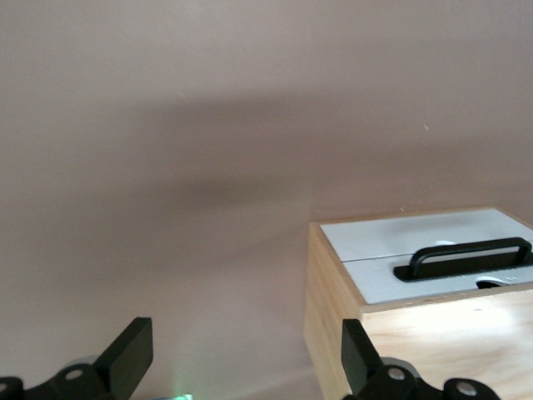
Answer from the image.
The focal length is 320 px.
1. Right or left: which way to slide the gripper toward the handle?
Right
2. Project the fingertip-to-handle vector onto the approach axis: how long is it?
22.5 centimeters
